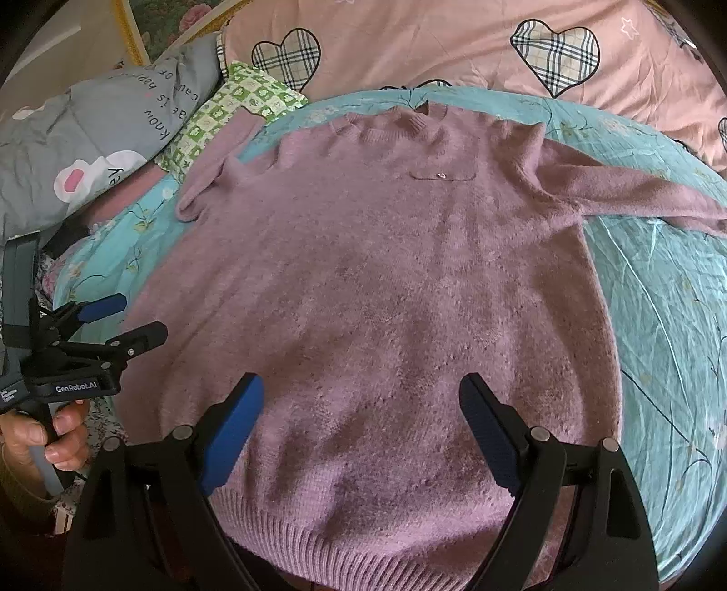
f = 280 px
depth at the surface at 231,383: 6.8 inches.
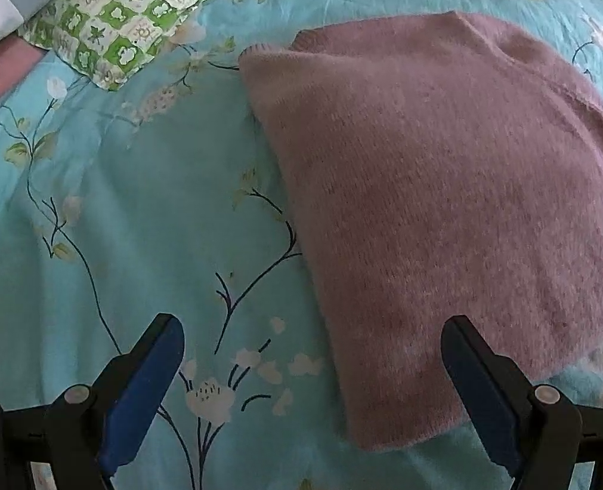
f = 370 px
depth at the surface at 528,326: 4.7 inches.
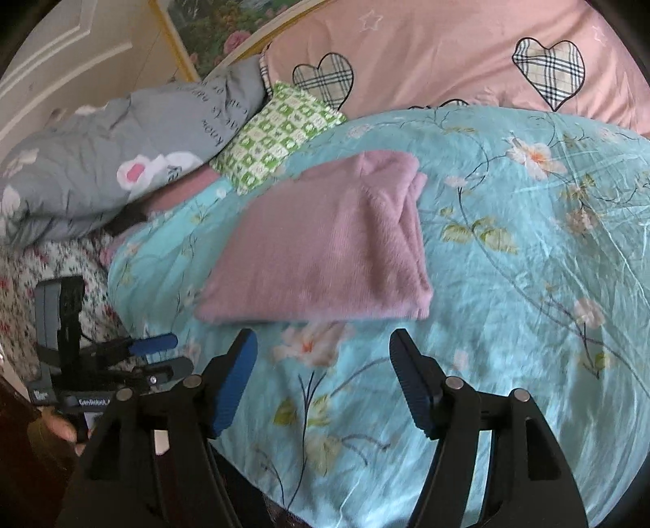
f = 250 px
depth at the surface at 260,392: 7.1 inches.
